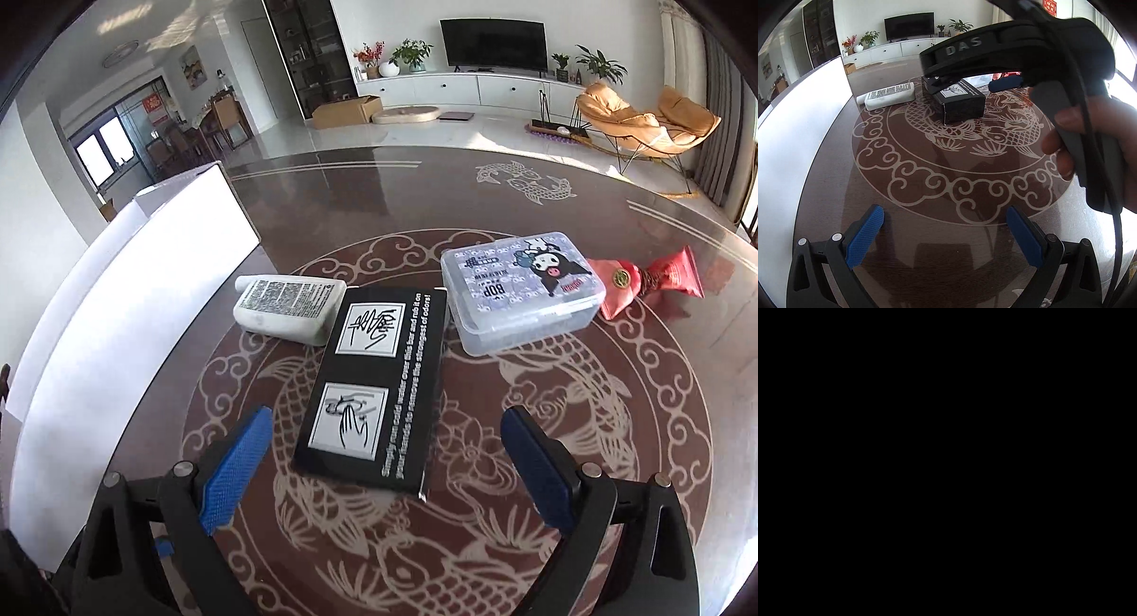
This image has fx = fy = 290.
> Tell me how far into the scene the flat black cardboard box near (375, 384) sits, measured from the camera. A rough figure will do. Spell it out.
one hundred twenty-six millimetres
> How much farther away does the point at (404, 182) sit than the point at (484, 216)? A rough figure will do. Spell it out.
sixty-two millimetres
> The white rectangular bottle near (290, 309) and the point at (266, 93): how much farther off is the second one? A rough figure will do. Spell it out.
two thousand nine hundred thirty-one millimetres
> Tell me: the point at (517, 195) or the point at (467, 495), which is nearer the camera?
the point at (467, 495)
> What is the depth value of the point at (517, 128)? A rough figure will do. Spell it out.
one thousand six hundred sixty millimetres
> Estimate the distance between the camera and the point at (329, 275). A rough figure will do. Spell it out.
two hundred twenty-nine millimetres
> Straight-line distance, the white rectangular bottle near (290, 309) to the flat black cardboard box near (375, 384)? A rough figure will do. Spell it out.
ninety-eight millimetres
